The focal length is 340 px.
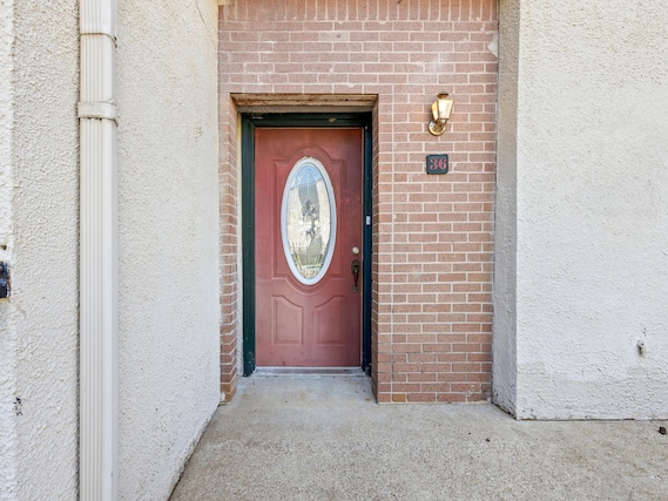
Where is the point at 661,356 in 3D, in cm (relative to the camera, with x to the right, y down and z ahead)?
(238, 77, 258)

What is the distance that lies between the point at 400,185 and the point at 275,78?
1297mm

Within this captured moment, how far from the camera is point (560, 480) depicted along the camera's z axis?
6.48 ft

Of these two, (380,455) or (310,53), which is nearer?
(380,455)

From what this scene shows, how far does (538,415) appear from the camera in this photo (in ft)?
8.40

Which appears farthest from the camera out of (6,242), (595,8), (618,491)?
(595,8)

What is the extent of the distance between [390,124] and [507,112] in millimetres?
861

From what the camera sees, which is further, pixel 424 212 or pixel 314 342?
pixel 314 342

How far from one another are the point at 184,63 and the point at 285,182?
137 centimetres

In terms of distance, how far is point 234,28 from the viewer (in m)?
2.66

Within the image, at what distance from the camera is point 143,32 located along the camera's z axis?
5.19ft

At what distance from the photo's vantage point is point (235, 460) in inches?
81.9

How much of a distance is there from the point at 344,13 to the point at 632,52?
2.09 metres

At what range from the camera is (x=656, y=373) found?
8.48 feet

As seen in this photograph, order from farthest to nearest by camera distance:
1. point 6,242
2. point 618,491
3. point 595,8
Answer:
point 595,8 > point 618,491 > point 6,242

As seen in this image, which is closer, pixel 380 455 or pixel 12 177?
pixel 12 177

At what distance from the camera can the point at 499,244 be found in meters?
2.69

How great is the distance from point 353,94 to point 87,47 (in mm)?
1930

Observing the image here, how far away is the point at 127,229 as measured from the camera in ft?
4.72

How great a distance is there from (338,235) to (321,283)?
1.61 ft

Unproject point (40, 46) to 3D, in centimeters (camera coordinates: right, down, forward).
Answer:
(-88, -61, 100)

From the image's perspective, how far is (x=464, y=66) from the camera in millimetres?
2707

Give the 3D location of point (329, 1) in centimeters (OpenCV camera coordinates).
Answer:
(-4, -193, 267)
